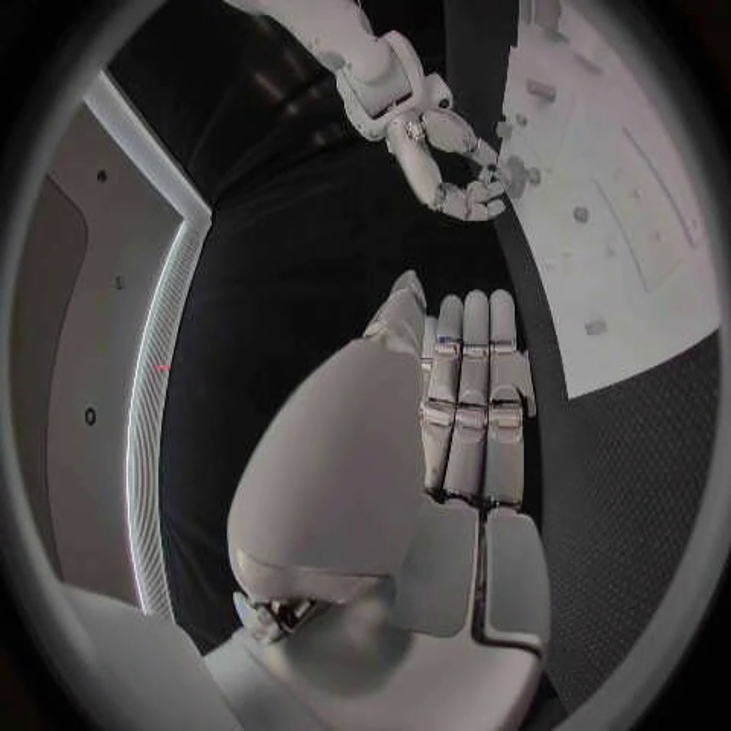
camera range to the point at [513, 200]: 25.3 cm
